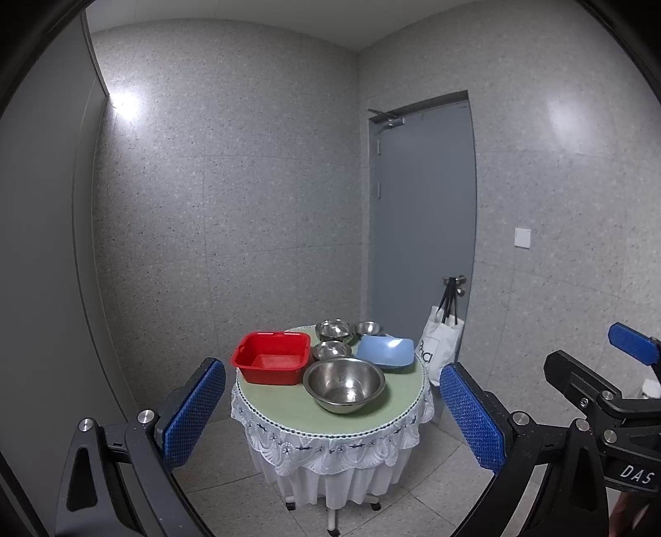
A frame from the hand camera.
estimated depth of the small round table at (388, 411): 30 inches
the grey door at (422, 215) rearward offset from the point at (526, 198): 26 inches
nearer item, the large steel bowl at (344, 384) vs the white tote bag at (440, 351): the large steel bowl
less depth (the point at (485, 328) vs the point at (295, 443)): the point at (295, 443)
